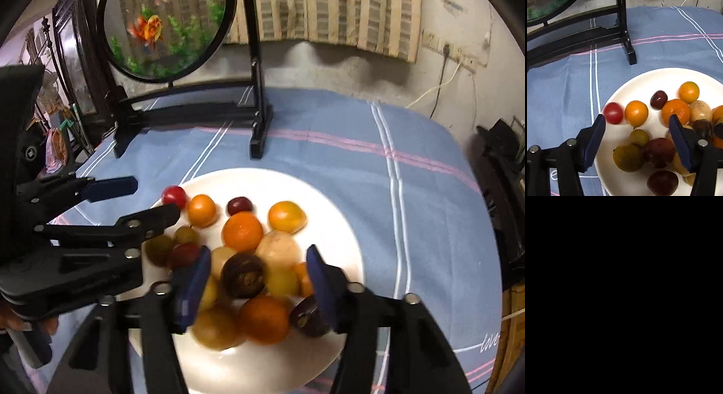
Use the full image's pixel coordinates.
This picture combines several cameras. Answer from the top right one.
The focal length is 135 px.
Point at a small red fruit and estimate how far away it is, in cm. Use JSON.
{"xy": [613, 113], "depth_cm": 17.9}
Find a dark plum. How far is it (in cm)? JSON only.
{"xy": [659, 100], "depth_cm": 20.5}
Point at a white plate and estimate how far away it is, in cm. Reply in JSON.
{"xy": [680, 76], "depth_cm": 23.6}
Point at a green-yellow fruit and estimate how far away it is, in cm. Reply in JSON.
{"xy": [629, 158], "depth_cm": 14.5}
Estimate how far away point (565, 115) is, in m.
0.215
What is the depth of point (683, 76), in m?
0.235
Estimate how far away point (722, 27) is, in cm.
36.5
